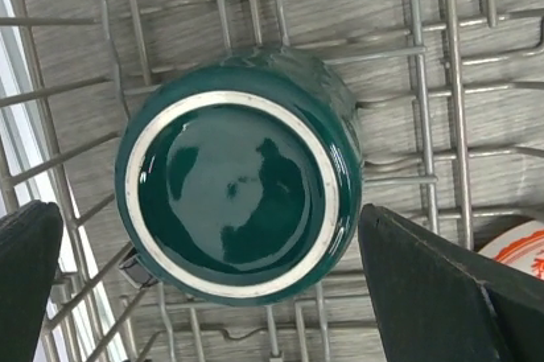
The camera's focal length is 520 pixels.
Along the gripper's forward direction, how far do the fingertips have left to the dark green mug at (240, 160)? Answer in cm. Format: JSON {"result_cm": 2.0}
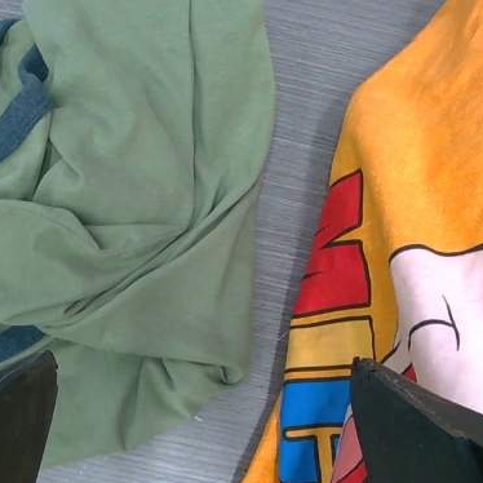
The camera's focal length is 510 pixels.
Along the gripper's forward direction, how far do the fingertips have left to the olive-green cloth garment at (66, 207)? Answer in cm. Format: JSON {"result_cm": 12.5}
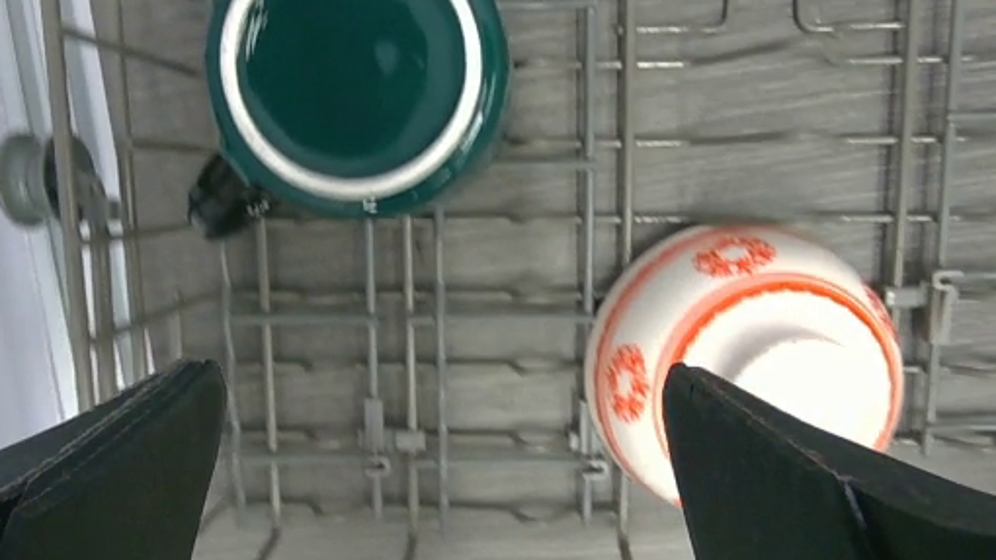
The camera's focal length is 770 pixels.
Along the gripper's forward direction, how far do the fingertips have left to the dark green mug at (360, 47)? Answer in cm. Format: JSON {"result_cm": 9.5}
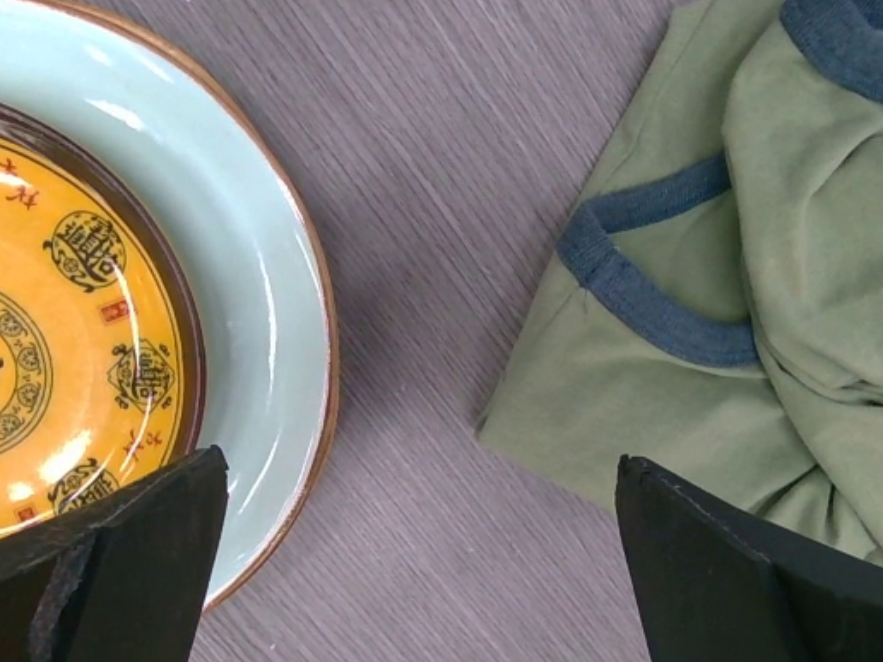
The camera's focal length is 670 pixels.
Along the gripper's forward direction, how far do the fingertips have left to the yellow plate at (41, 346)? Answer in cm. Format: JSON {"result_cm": 5.5}
